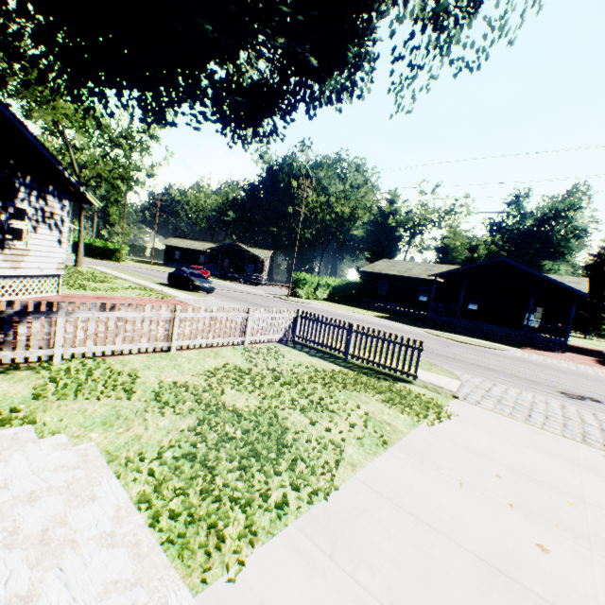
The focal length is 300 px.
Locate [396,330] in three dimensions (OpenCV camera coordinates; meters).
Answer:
(6.31, 1.87, 20.30)

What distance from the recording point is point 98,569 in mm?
2119

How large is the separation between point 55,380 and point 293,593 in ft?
17.6

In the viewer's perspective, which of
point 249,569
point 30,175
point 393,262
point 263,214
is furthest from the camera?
point 263,214

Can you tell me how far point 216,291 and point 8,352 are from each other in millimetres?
21452

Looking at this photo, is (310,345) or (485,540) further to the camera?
(310,345)

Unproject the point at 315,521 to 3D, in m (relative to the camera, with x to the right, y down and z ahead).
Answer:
(0.14, 2.40, 3.32)

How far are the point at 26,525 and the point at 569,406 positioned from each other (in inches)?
485

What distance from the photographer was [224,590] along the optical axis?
247cm

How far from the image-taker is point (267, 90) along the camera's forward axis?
8609mm

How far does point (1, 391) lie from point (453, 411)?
8879mm

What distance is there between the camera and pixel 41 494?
241cm

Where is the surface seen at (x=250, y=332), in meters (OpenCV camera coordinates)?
(-1.79, 1.01, 10.30)

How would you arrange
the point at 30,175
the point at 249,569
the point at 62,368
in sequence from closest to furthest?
the point at 249,569, the point at 62,368, the point at 30,175

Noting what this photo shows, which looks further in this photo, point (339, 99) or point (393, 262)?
point (393, 262)

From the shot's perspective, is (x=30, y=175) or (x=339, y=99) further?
(x=30, y=175)

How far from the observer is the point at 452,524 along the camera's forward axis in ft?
11.8

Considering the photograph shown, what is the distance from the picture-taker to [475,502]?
4062mm

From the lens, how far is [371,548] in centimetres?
308

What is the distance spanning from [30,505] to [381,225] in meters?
64.0

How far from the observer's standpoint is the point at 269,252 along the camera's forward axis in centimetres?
6438

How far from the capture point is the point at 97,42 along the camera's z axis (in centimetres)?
581

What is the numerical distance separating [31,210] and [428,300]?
33012 millimetres
